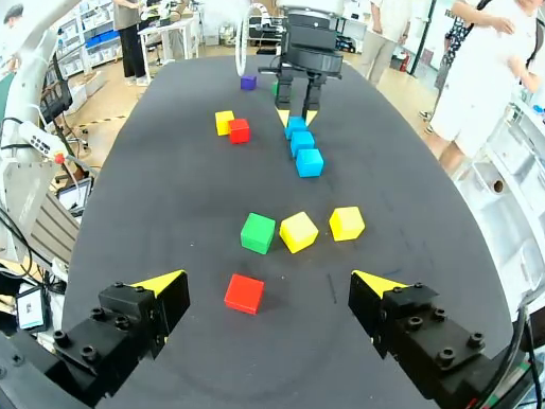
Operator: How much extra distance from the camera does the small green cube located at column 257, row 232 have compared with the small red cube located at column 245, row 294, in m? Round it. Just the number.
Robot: 0.04
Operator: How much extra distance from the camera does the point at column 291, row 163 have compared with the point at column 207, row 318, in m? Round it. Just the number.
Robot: 0.14
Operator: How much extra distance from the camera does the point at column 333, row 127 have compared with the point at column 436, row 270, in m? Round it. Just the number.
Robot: 0.17
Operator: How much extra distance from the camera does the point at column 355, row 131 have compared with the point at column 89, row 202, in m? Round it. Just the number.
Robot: 0.15
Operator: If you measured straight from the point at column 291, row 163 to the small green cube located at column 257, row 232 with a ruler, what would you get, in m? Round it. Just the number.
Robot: 0.15
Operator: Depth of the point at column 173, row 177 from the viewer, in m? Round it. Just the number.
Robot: 0.31
